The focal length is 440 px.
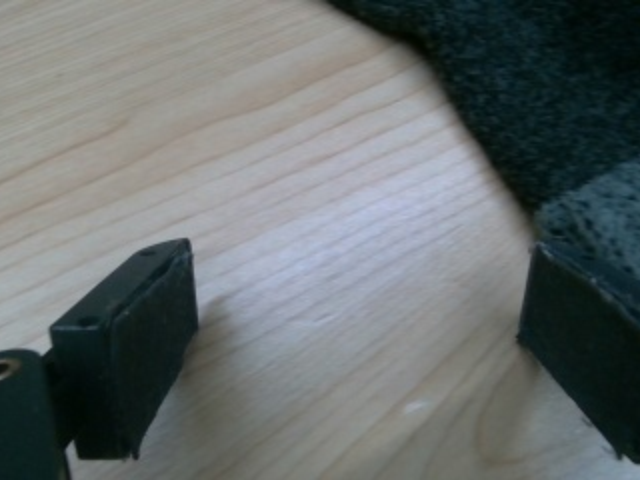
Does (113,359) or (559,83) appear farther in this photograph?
(559,83)

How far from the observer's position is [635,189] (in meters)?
0.141

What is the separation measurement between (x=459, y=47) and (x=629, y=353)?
0.144 metres

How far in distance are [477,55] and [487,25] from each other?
15 mm

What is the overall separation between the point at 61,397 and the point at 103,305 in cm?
1.4

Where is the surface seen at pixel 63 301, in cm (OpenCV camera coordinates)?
(-7.6, 1.8, 12.7)

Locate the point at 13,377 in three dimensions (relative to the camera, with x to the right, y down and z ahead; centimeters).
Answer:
(-4.0, 1.8, 5.6)

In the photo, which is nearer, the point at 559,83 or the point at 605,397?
the point at 605,397

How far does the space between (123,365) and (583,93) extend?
18.5 centimetres

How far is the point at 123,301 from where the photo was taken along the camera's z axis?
6.6 centimetres

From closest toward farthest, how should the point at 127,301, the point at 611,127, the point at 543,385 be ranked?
the point at 127,301, the point at 543,385, the point at 611,127

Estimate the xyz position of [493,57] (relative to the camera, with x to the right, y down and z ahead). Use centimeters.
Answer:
(7.1, -7.6, 17.9)

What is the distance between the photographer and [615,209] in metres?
0.137

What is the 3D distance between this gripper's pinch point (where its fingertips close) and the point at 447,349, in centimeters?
4.3

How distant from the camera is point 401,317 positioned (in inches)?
5.32

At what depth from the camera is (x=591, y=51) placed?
0.174 m

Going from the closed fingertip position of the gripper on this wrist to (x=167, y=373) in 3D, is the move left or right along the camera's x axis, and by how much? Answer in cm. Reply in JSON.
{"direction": "left", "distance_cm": 3.7}

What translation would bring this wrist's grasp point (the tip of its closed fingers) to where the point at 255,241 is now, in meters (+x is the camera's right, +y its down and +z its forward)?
(-0.031, -0.007, 0.030)

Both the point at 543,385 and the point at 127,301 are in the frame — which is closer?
the point at 127,301

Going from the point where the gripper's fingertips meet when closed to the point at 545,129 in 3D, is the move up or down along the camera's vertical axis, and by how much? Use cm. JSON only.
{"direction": "up", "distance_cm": 5.0}

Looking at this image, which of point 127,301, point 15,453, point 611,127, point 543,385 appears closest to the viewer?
point 15,453

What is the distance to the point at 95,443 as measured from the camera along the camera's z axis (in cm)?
6.3

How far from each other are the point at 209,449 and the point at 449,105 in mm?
150

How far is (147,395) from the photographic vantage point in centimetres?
7.0

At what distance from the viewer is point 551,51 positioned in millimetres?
176

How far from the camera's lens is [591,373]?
0.268ft

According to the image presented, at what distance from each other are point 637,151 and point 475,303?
9.0 cm
